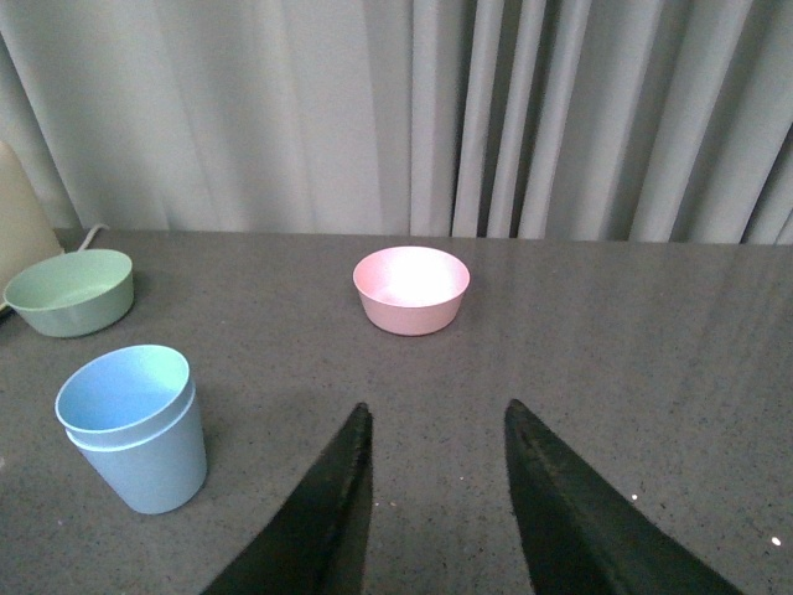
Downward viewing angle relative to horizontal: 33°
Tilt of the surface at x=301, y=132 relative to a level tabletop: 85°
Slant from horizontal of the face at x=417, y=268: 61°
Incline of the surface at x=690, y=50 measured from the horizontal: 89°
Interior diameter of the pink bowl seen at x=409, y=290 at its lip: 4.5 inches
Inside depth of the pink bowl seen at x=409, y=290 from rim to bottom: 1.7 inches
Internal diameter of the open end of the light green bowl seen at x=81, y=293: 4.6 inches
